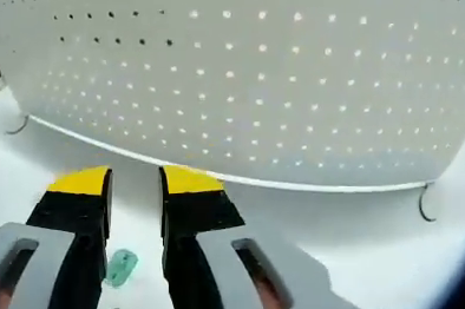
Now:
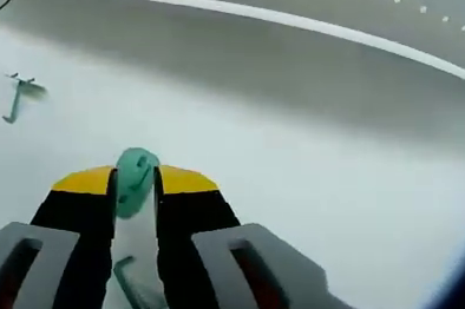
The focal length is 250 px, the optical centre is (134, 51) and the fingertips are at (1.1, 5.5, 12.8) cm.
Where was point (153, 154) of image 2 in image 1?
[136, 255]
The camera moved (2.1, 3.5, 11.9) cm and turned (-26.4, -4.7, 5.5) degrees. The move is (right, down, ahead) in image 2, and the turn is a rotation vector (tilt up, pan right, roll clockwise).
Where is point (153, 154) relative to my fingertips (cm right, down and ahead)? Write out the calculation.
In image 1: (136, 255)
Lens distortion: too large to triangulate
Depth ≈ 14.5 cm
Right of the camera ≈ 1.2 cm
Down from the camera ≈ 6.4 cm
Offset = (right, down, depth) - fingertips = (1.2, 6.4, 14.5) - (1.1, 5.5, 12.8) = (0.1, 0.9, 1.7) cm
If I closed now, would that point be between the fingertips? no
